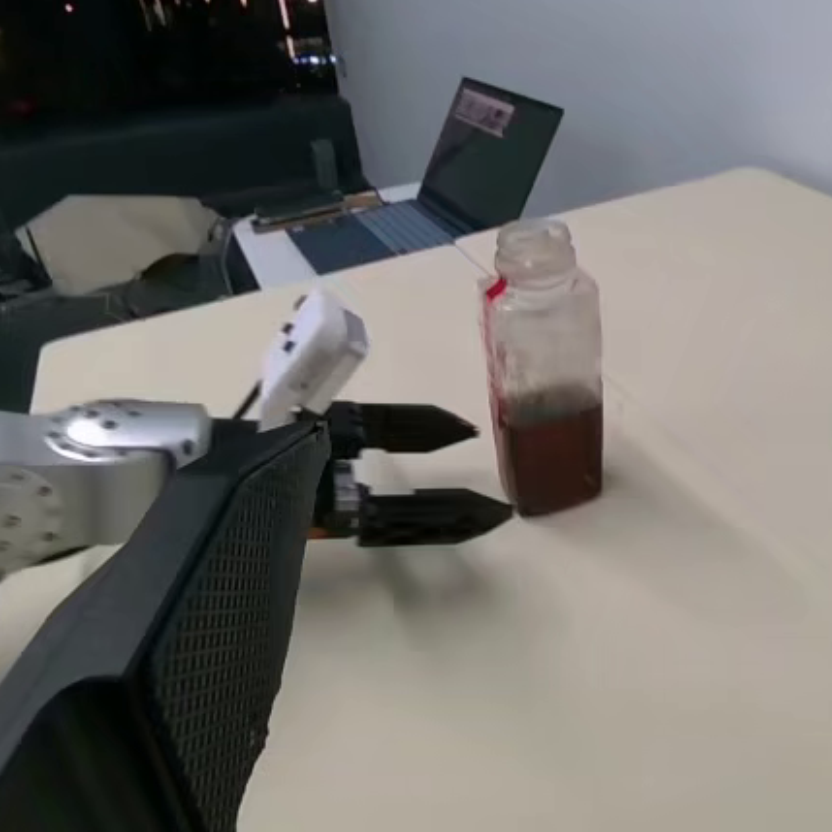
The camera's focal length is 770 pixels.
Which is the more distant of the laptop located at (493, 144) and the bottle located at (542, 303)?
laptop
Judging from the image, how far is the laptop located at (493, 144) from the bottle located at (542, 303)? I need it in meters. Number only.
0.820
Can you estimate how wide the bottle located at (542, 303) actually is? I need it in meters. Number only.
0.057
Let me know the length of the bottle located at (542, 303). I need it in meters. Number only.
0.154
